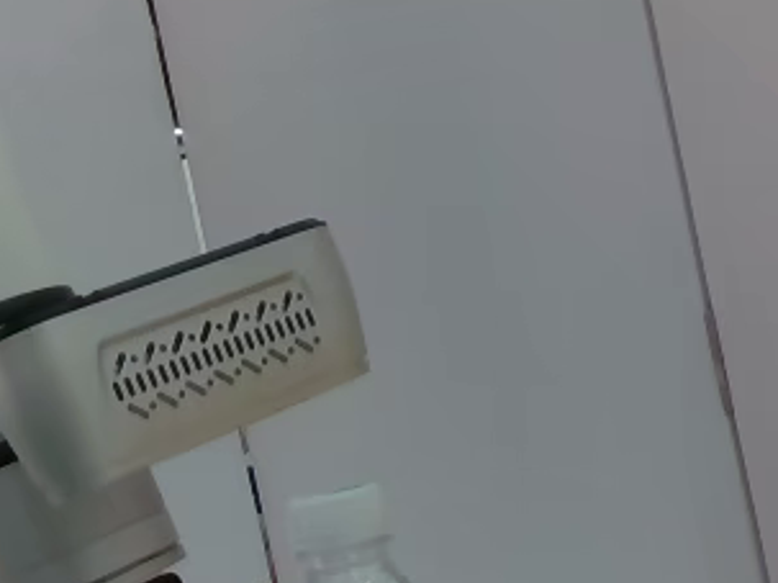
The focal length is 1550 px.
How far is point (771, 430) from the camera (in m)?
0.68
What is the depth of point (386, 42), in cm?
83.5
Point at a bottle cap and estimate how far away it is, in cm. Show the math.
Position in the image: (340, 520)
Opposite edges: (292, 528), (382, 511)
Size in the image = √((382 − 292)² + (528 − 511)²) = 92 px
True size ≈ 3.0 cm
Depth = focal length × true size ÷ size in the image = 1550 × 3.0 ÷ 92 = 50.5 cm
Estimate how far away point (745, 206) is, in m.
0.67
